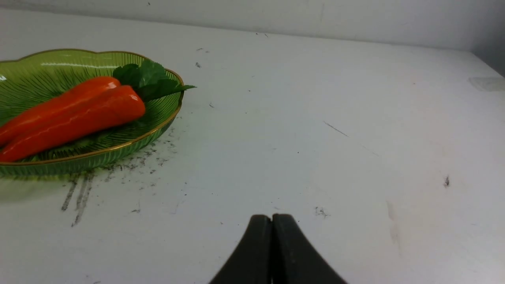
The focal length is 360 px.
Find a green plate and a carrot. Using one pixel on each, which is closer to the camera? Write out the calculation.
Green plate: at (37, 76), depth ~ 45.1 cm
Carrot: at (116, 107), depth ~ 35.9 cm
Depths: 35.9 < 45.1
Closer to the camera: carrot
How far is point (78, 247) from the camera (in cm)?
28.0
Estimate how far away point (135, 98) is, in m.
0.37
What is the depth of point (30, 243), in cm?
27.9
